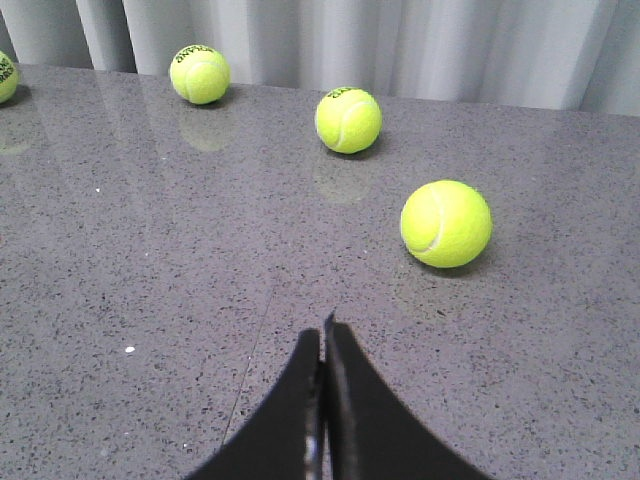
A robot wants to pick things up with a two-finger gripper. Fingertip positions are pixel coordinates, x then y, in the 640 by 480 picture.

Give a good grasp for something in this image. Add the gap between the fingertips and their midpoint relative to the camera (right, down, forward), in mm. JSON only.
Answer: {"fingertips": [[393, 224], [494, 219]], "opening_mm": 81, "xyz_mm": [99, -5, 383]}

